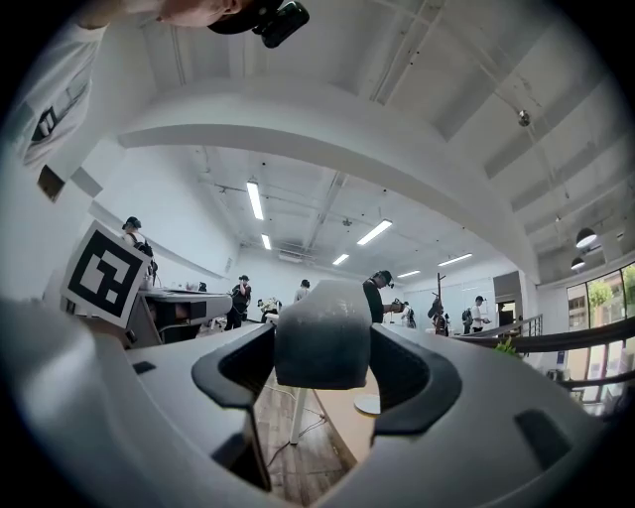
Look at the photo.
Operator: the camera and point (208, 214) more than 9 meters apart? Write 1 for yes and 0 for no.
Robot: 0
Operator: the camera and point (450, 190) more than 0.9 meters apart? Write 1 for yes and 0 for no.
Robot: 1
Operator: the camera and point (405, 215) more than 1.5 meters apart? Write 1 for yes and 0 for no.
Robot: 1
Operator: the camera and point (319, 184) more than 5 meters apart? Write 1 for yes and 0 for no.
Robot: 0
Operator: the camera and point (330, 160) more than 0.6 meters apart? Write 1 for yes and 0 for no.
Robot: 1
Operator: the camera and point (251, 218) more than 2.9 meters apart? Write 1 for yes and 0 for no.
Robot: 1
